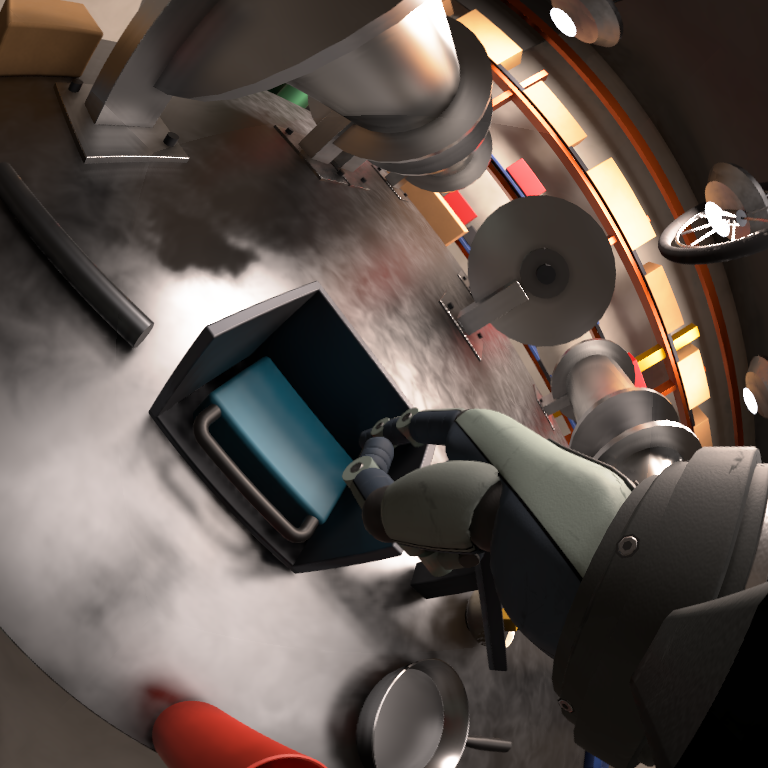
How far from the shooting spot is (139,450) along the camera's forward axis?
22.5cm

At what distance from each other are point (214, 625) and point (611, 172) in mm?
3342

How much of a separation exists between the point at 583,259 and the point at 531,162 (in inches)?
104.73

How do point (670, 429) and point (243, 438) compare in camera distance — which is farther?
point (670, 429)

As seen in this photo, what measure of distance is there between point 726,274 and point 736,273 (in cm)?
25.3

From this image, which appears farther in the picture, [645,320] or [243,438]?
[645,320]

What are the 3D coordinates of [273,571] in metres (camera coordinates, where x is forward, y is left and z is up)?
(0.267, 0.100, -0.170)

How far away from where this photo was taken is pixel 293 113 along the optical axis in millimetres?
1055

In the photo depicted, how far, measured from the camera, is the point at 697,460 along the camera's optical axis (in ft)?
0.12

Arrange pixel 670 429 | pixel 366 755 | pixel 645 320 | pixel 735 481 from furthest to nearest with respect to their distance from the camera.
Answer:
pixel 645 320 > pixel 670 429 > pixel 366 755 > pixel 735 481

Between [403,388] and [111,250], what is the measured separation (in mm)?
514

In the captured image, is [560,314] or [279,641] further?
[560,314]

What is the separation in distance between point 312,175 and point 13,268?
32.74 inches

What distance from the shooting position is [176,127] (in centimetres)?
43.4

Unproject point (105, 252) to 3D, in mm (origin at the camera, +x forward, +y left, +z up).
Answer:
(259, 294, 139)

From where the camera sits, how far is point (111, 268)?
26.0cm

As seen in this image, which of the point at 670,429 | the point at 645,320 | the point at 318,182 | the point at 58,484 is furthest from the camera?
the point at 645,320

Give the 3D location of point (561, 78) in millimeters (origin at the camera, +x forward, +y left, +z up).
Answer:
(2196, -1846, 3177)

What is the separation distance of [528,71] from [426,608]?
427.6cm

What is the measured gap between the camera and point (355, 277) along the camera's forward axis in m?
0.70

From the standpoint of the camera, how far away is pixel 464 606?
0.45m

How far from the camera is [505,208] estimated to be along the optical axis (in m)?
1.02

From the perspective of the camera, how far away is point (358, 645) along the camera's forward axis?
0.28 metres
